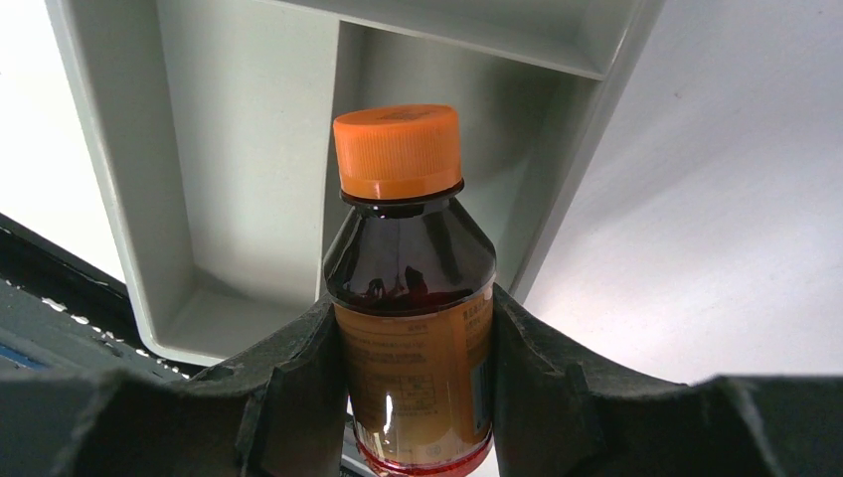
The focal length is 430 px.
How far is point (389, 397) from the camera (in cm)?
10.4
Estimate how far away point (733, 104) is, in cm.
13.7
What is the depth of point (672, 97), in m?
0.137
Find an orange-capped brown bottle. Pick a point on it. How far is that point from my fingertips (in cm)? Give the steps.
Where the fingertips would meet: pixel (419, 288), depth: about 14.9 cm
Orange-capped brown bottle: pixel (411, 253), depth: about 9.6 cm
Ahead = object depth - fingertip depth = 9.6 - 14.9 = -5.3 cm
Right of the fingertips: about -0.1 cm
Down from the fingertips: about -1.4 cm
Straight-line distance = sqrt(ahead^2 + right^2 + down^2) = sqrt((-5.3)^2 + (-0.1)^2 + (-1.4)^2) = 5.5 cm
